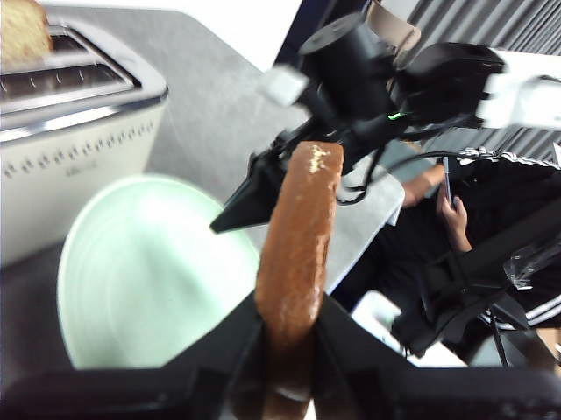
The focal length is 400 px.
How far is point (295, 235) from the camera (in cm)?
9.9
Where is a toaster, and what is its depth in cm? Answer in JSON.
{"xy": [70, 141], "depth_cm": 32.8}
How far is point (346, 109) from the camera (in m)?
0.308
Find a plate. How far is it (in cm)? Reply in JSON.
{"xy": [141, 271], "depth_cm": 33.8}
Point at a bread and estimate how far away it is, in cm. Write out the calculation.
Position in the image: (298, 219)
Edges: (256, 276), (324, 285)
Apparent span = √((324 − 256)² + (285 − 276)²) = 69 px
Real span ≈ 1.7 cm
Distance = focal length × real span ÷ apparent span = 400 × 1.7 ÷ 69 = 9.9 cm
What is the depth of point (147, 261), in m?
0.345
